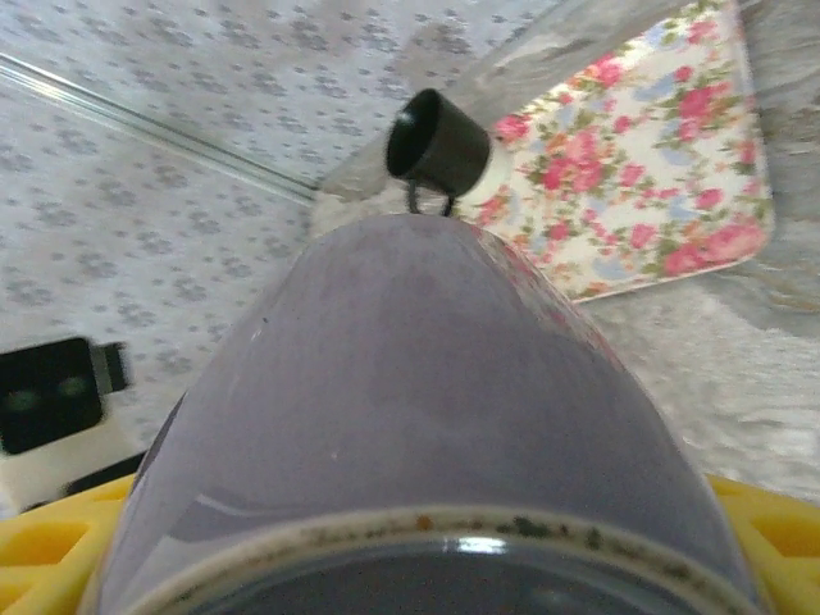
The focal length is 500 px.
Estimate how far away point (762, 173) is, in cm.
31.1
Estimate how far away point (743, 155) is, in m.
0.328
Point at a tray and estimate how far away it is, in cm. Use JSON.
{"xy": [636, 188], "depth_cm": 38.5}
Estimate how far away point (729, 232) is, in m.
0.325
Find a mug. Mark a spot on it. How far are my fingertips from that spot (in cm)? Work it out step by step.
Where the fingertips would meet: at (417, 497), depth: about 9.3 cm
Mug: at (440, 150), depth: about 44.4 cm
Ahead = object depth - fingertip depth = 44.4 - 9.3 = 35.1 cm
Right of the fingertips: about 2.4 cm
Down from the fingertips: about -17.5 cm
Total distance = sqrt(ahead^2 + right^2 + down^2) = sqrt(35.1^2 + 2.4^2 + (-17.5)^2) = 39.3 cm
